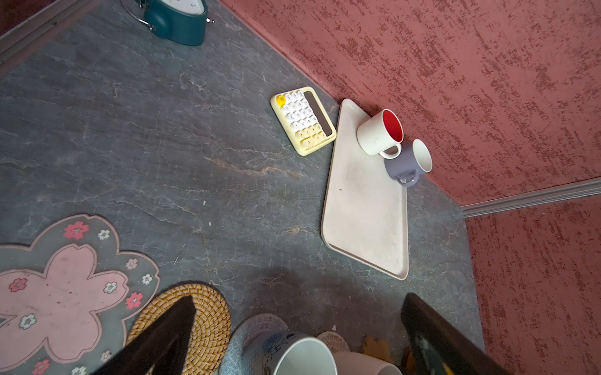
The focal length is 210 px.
camera depth of the grey crocheted coaster located at (257,324) (centimetres): 29.3
point (190,309) distance from viewpoint (centimetres): 9.2
which farther point (227,278) vs point (302,267): point (302,267)
point (476,117) z-depth (centimetres): 53.4
farthest of point (134,212) and point (333,48): point (333,48)
point (231,328) depth from viewpoint (centimetres): 27.9
line length the grey crocheted coaster located at (257,324) to point (190,309) (centimetres): 23.9
